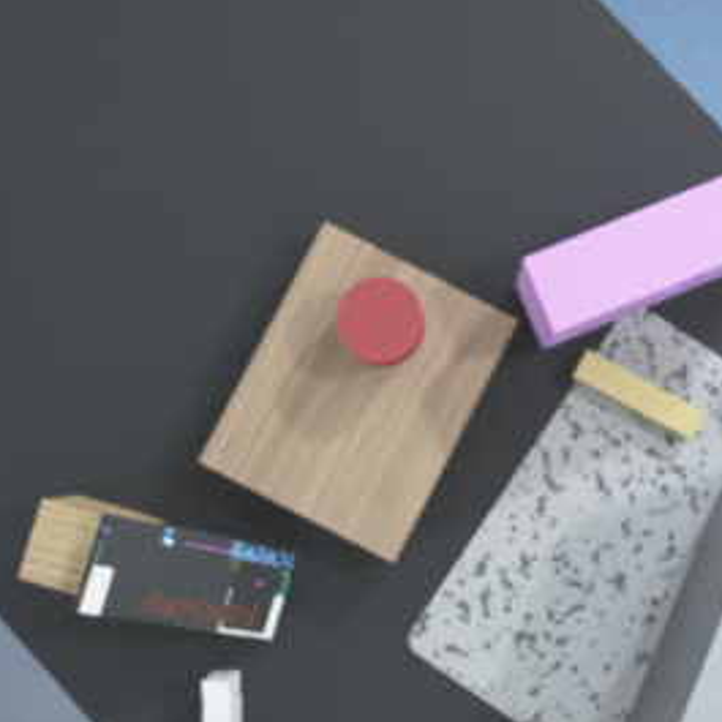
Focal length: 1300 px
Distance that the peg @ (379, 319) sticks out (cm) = 3.8
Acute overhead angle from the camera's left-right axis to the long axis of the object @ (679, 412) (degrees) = 29
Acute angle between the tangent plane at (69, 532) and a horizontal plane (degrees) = 0
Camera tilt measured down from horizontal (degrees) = 84
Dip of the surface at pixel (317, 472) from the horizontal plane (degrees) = 0
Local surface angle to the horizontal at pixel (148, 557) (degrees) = 43
